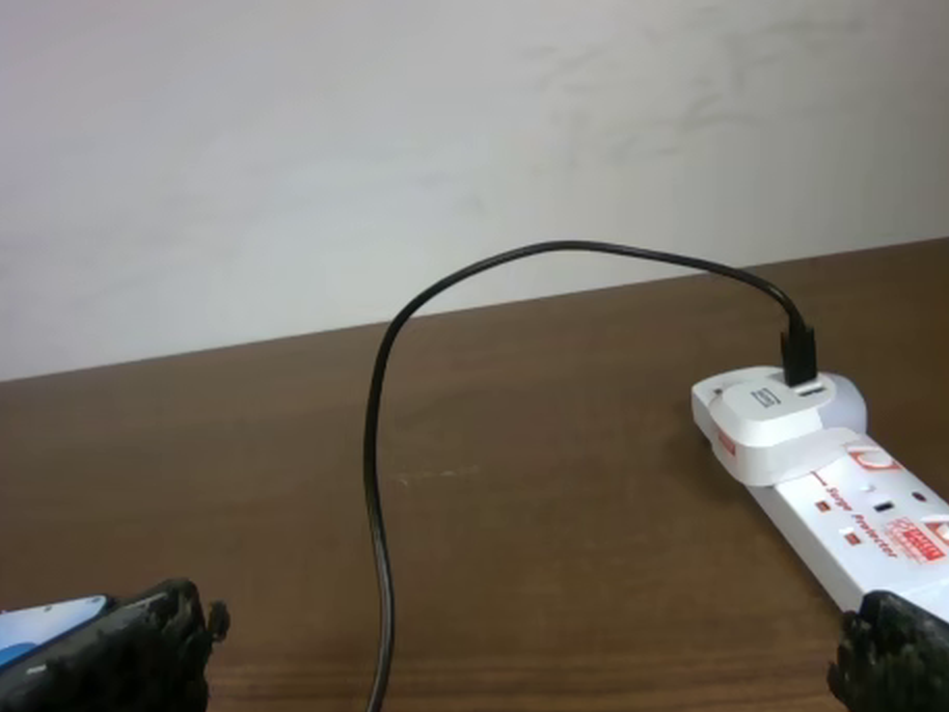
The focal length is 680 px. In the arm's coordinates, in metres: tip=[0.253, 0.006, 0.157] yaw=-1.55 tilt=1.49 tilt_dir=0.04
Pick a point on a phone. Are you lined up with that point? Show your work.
Phone: pixel (15, 632)
Where the gripper would land if it went straight down: below the image
Offset right in the image ~ -0.309 m
Offset up in the image ~ 0.170 m
Image right, in the arm's axes = (cos(yaw), sin(yaw)) = (cos(-1.55), sin(-1.55)) = (0.021, -1.000)
Image up, in the arm's axes = (-sin(yaw), cos(yaw)) = (1.000, 0.021)
Move = offset right * image right + offset up * image up = -0.309 * (0.021, -1.000) + 0.170 * (1.000, 0.021) = (0.164, 0.313) m
Target = tip + move = (0.253, 0.006) + (0.164, 0.313) = (0.417, 0.319) m
Distance to move = sqrt(0.164**2 + 0.313**2) = 0.353 m
Lined up (within 0.02 m)? 0.353 >= 0.02, so no
